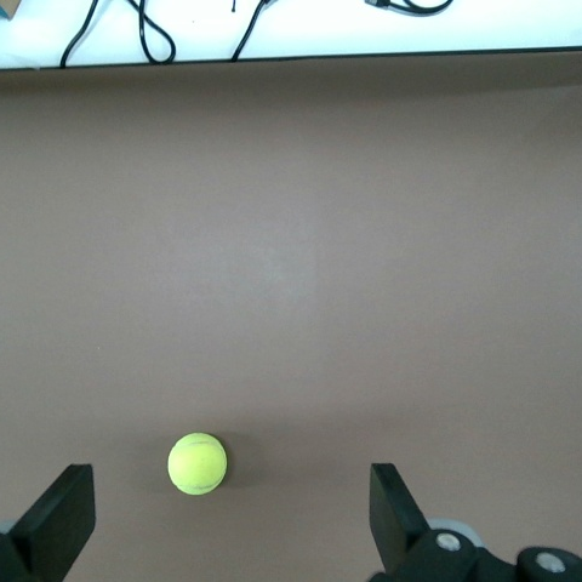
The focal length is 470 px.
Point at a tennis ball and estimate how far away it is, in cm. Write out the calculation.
Pixel: (199, 457)
Endpoints: (197, 433), (197, 494)
Size in the image = 494 - 433 = 61 px
Physical size ≈ 6.4 cm
Distance = focal length × physical size / size in the image = 470 × 6.4 / 61 = 49.3 cm
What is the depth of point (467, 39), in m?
0.574
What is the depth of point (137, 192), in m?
0.558
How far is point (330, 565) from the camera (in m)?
0.542
